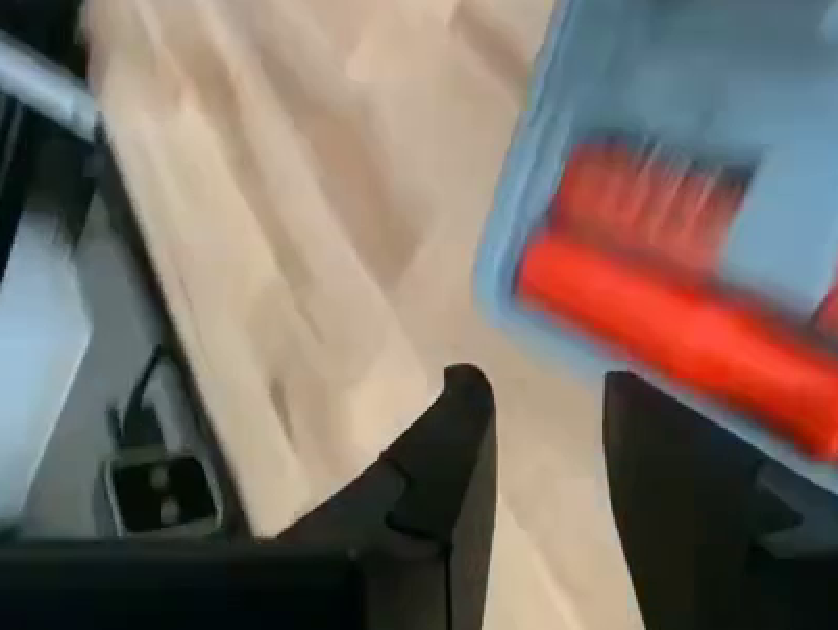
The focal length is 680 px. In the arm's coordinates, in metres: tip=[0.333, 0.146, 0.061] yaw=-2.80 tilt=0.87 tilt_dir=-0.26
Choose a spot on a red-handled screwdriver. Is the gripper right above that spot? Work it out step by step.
Red-handled screwdriver: pixel (703, 336)
Spot straight below the gripper: (748, 386)
Offset right in the image ≈ 0.005 m (as if seen from straight overhead; perspective puts the point's pixel left of the landing spot)
Offset up in the image ≈ 0.011 m
Image right, in the arm's axes = (cos(yaw), sin(yaw)) = (cos(-2.80), sin(-2.80)) = (-0.942, -0.335)
Image up, in the arm's axes = (-sin(yaw), cos(yaw)) = (0.335, -0.942)
Move = offset right * image right + offset up * image up = 0.005 * (-0.942, -0.335) + 0.011 * (0.335, -0.942) = (-0.001, -0.012) m
New position = tip + move = (0.333, 0.146) + (-0.001, -0.012) = (0.332, 0.134) m
Length of the move = sqrt((-0.001)^2 + (-0.012)^2) = 0.012 m
Lined up (within 0.02 m)? 0.012 < 0.02, so yes
